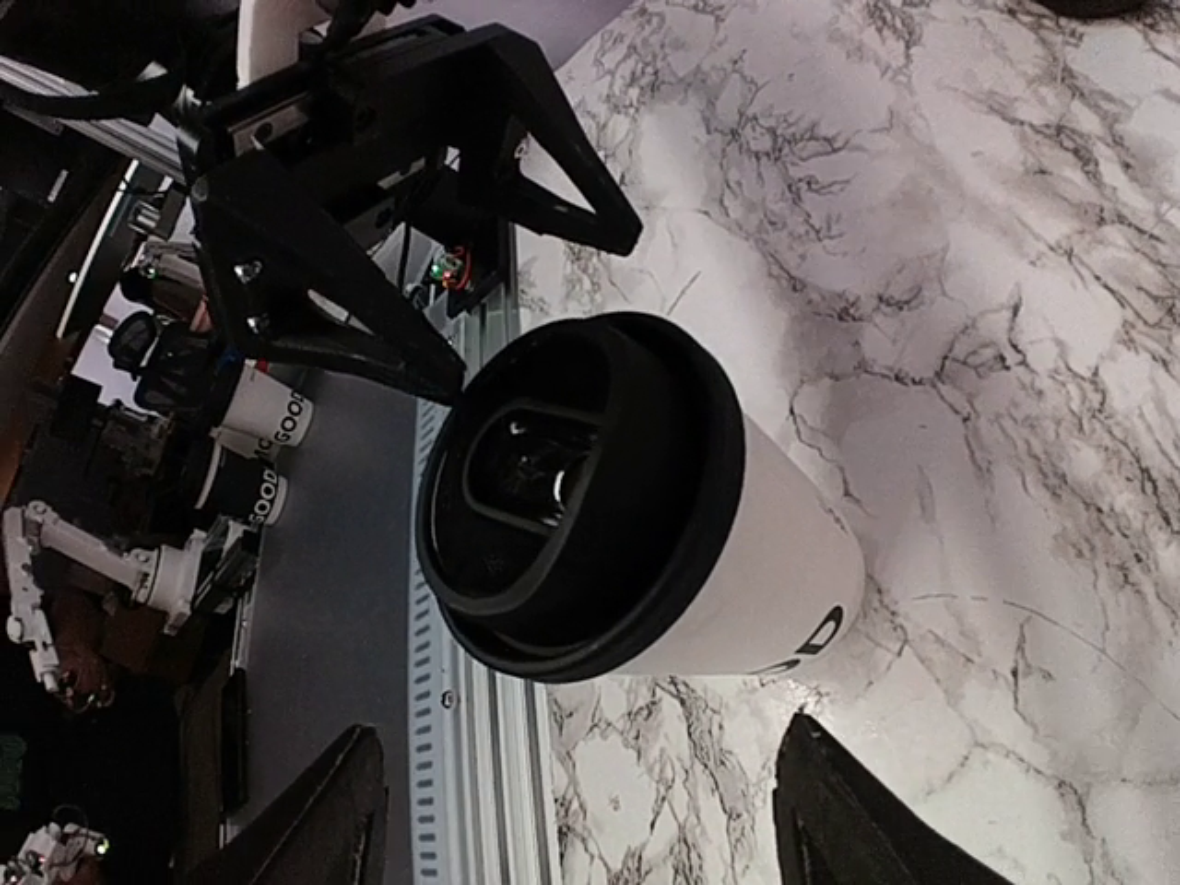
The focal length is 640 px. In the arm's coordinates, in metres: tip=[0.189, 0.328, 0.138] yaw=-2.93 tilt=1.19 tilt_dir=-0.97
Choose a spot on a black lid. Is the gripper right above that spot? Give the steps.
Black lid: at (583, 478)
Spot straight below the gripper: (857, 758)
Gap right in the picture: about 0.008 m, ignoring height (the point only appears left of the landing spot because of the viewpoint)
Gap up in the picture: about 0.046 m
Picture right, in the arm's axes = (cos(yaw), sin(yaw)) = (cos(-2.93), sin(-2.93)) = (-0.978, -0.210)
Picture up, in the arm's axes = (-sin(yaw), cos(yaw)) = (0.210, -0.978)
Move = gap right * picture right + gap up * picture up = 0.008 * (-0.978, -0.210) + 0.046 * (0.210, -0.978) = (0.002, -0.047) m
Goal = tip + move = (0.189, 0.328) + (0.002, -0.047) = (0.191, 0.281) m
Length of the move = sqrt(0.002^2 + (-0.047)^2) = 0.047 m
Lined up (within 0.02 m)? 0.047 >= 0.02, so no
